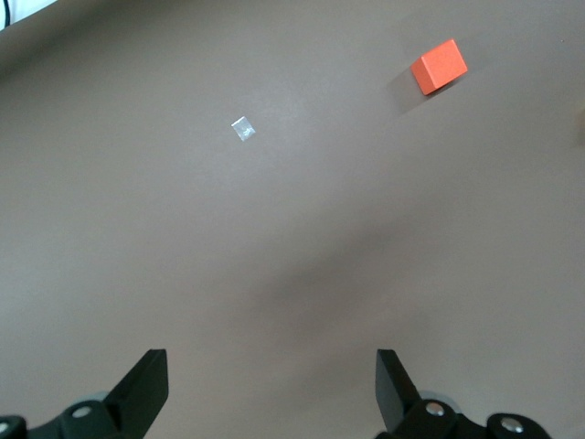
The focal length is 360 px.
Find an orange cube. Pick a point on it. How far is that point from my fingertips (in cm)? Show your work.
Where the fingertips would meet: pixel (273, 357), depth ≈ 16.4 cm
Orange cube: pixel (441, 64), depth ≈ 47.7 cm
Ahead = object depth − fingertip depth = 47.7 − 16.4 = 31.3 cm
Right of the fingertips ≈ 20.9 cm
Down from the fingertips ≈ -27.8 cm
Straight-line distance = √(ahead² + right² + down²) = √(31.3² + 20.9² + (-27.8)²) = 46.8 cm
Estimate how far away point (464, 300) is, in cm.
58.1
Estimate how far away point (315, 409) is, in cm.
61.1
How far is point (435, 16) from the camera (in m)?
0.508
